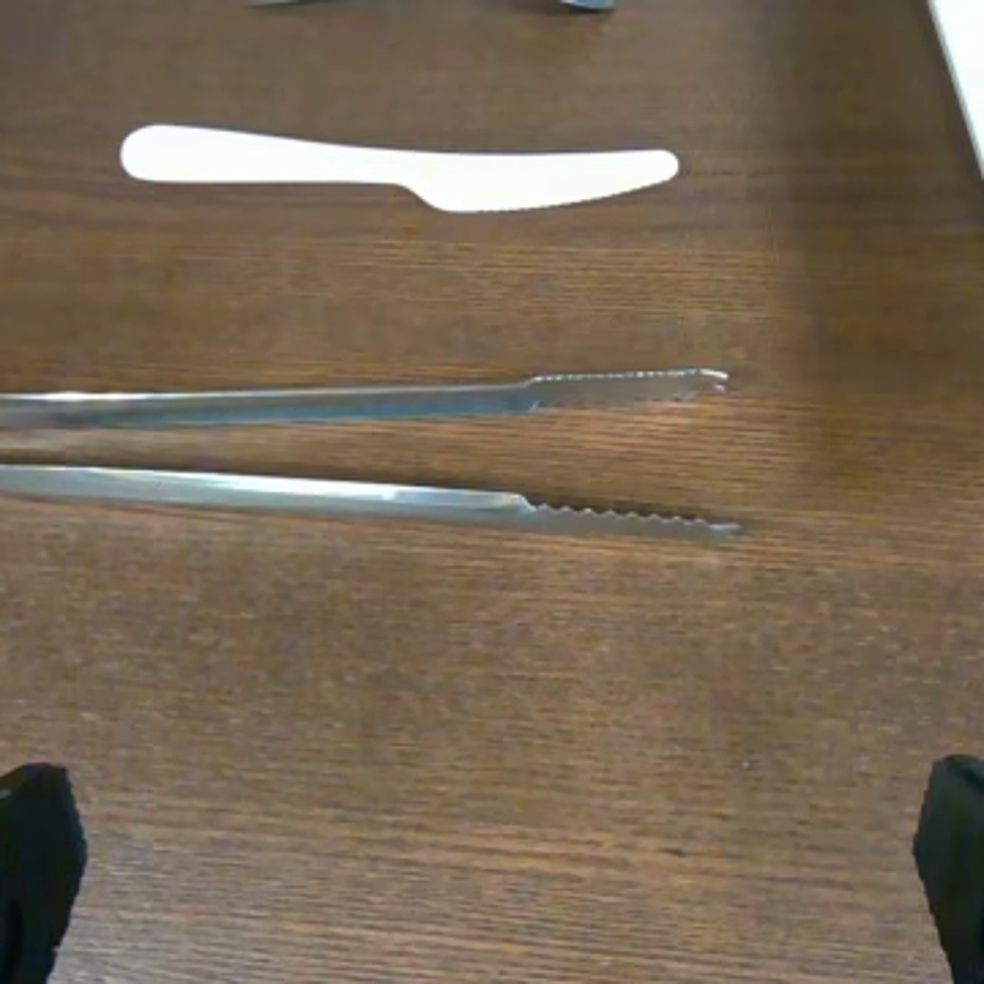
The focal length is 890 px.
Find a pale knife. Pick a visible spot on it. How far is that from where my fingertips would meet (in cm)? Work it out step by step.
Where the fingertips would meet: at (498, 808), depth ≈ 9.5 cm
Pale knife: at (394, 170), depth ≈ 27.3 cm
Forward = object depth − fingertip depth = 27.3 − 9.5 = 17.8 cm
Right of the fingertips ≈ -3.4 cm
Down from the fingertips ≈ -13.3 cm
Distance = √(forward² + right² + down²) = √(17.8² + (-3.4)² + (-13.3)²) = 22.5 cm
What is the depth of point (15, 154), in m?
0.295
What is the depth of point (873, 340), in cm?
22.8
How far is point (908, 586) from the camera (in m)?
0.198
